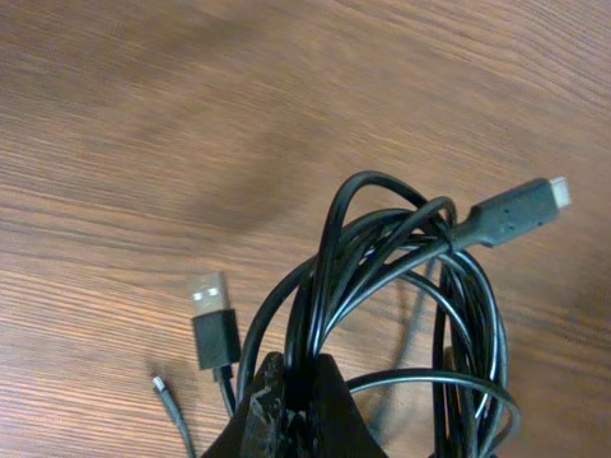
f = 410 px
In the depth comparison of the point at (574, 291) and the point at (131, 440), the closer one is the point at (131, 440).
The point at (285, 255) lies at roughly 22.0 cm from the camera.
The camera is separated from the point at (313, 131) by 22.6 cm.
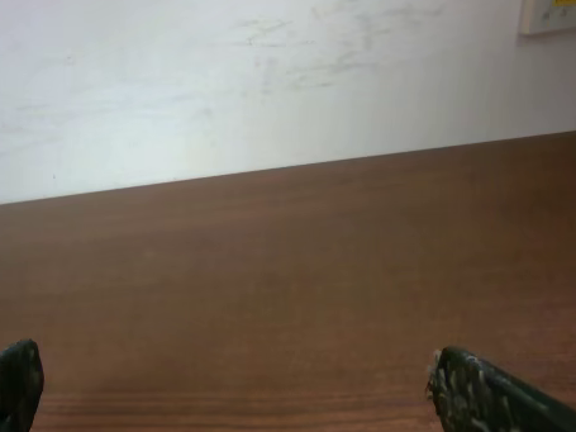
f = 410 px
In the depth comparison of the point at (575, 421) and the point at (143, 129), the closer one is the point at (575, 421).
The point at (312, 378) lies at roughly 29.8 cm from the camera.
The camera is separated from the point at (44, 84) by 54.6 cm.
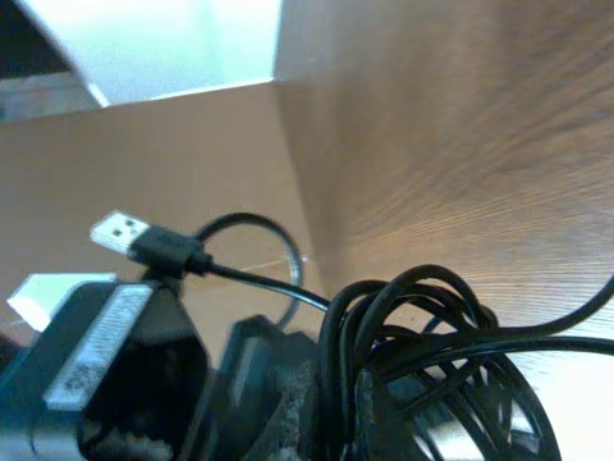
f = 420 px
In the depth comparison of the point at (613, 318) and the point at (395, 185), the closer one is the point at (613, 318).
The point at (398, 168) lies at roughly 38.6 cm from the camera.
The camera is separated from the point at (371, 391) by 7.4 cm.
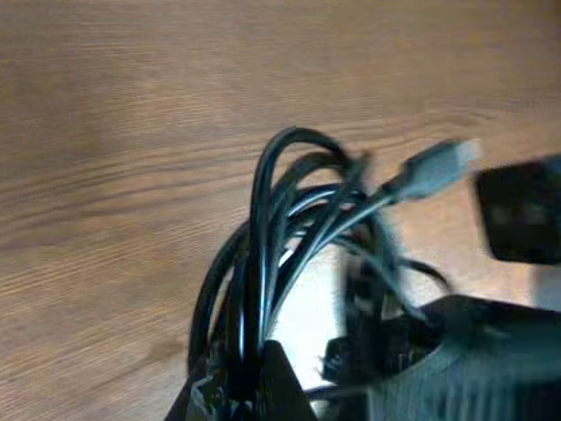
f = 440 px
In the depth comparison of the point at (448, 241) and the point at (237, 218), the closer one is the point at (237, 218).
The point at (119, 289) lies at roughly 26.4 cm from the camera.
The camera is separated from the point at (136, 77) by 28.3 cm.
